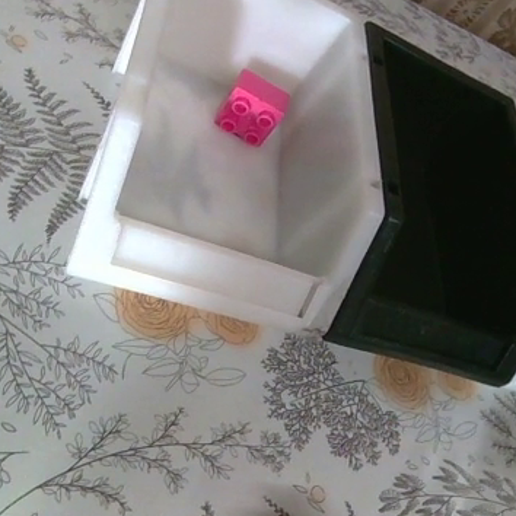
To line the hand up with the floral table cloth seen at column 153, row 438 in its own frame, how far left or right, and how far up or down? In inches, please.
1.6 left, 4.0 down
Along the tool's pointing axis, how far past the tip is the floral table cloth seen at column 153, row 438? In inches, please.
4.3
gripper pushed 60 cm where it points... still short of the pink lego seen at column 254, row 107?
No.
